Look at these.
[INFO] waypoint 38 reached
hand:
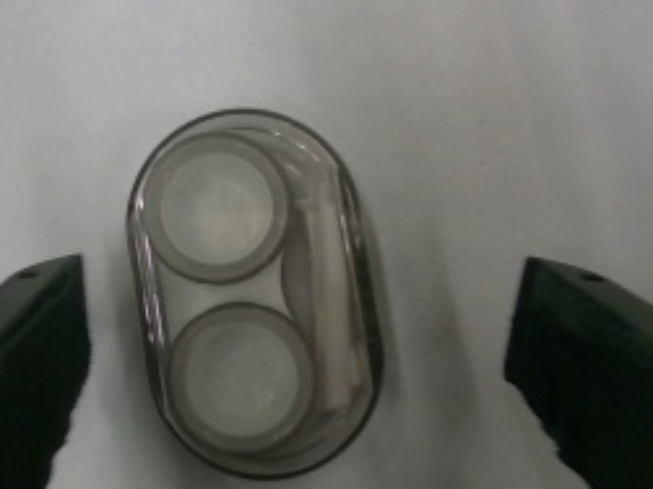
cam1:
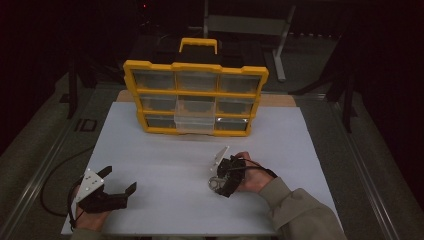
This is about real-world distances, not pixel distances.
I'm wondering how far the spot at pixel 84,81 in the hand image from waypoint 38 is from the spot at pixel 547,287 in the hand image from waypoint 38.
Around 3.7 inches.

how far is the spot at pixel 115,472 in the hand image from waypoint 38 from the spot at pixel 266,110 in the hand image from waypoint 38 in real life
Around 3.1 inches.

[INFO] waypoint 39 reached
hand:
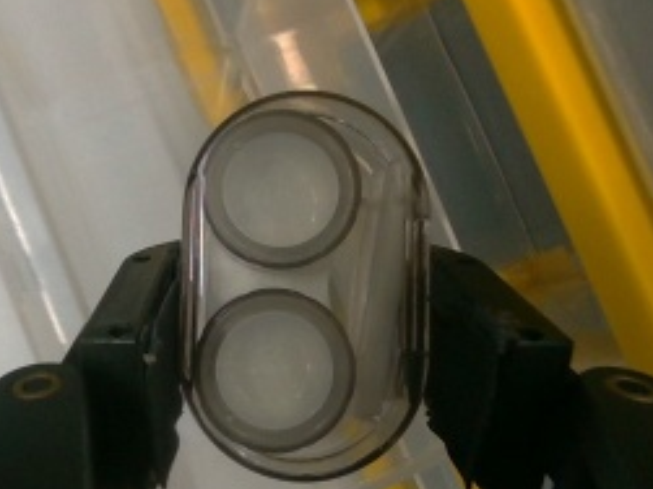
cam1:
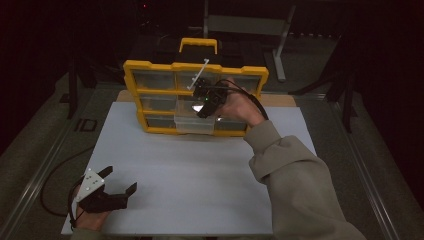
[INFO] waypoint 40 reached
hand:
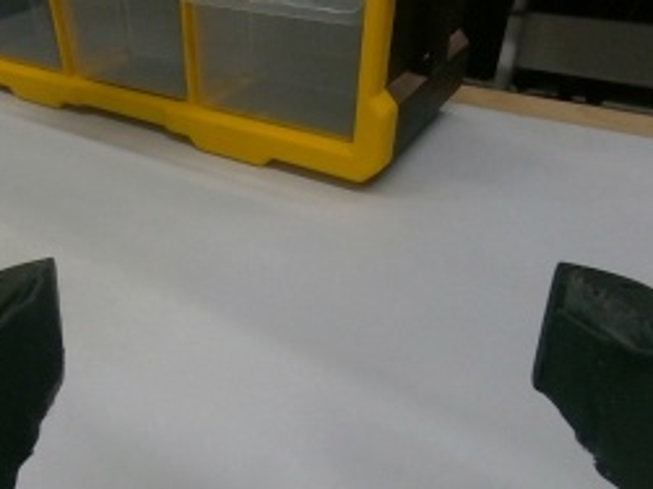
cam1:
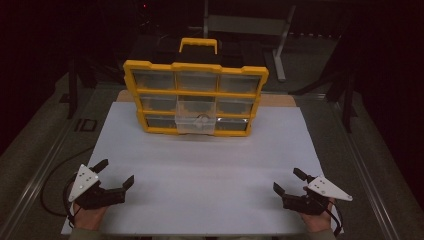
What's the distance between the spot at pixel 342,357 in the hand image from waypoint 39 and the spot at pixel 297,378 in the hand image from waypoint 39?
Around 0.3 inches.

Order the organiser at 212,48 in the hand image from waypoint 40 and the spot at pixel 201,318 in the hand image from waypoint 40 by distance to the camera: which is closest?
The spot at pixel 201,318 in the hand image from waypoint 40.

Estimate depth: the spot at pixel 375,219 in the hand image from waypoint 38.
Around 4.7 inches.

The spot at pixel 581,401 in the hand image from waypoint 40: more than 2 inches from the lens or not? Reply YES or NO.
YES.

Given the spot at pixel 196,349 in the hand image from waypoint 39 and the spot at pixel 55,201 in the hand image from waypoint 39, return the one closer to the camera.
The spot at pixel 196,349 in the hand image from waypoint 39.

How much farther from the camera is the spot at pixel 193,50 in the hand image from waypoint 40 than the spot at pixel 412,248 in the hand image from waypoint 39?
10.5 inches.

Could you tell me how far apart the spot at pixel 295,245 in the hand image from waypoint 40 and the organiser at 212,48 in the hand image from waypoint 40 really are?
Around 5.6 inches.

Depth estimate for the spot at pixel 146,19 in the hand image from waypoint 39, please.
Around 11.6 inches.

